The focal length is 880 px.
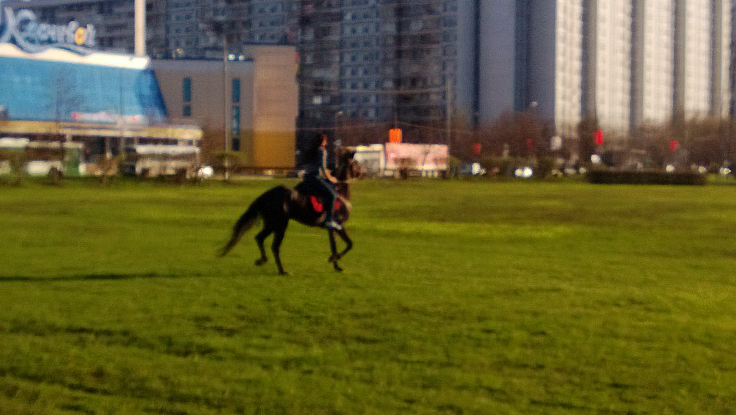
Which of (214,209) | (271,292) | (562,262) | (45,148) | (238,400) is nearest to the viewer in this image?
(238,400)

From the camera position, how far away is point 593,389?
6.38 metres

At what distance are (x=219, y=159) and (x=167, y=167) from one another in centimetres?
861

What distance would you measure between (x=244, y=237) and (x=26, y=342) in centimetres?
1228

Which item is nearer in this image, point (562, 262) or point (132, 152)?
point (562, 262)

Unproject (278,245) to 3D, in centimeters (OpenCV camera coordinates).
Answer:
(-131, 56, 1287)

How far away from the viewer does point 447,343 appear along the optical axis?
799 cm

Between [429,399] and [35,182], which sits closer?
[429,399]

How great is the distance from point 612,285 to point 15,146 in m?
66.2

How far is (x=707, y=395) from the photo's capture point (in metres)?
6.25

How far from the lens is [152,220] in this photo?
80.5 ft

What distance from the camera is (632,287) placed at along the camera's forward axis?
1202cm

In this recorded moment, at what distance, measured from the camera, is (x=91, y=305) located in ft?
32.6

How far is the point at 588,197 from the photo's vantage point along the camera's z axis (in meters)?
42.9

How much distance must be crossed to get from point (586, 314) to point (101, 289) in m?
6.03

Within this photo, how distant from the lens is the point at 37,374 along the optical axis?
6.63m

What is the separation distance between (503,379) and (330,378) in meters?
1.31

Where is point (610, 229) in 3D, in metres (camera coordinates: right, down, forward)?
(6.38, 0.56, 23.05)

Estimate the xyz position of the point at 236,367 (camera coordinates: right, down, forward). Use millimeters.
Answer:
(-1049, 1272, 6992)

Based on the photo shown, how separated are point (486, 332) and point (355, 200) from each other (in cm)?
2980

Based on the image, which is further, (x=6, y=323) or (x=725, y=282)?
(x=725, y=282)

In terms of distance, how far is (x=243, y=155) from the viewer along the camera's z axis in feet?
218

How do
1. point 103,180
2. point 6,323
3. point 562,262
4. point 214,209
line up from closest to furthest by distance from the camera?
point 6,323 → point 562,262 → point 214,209 → point 103,180
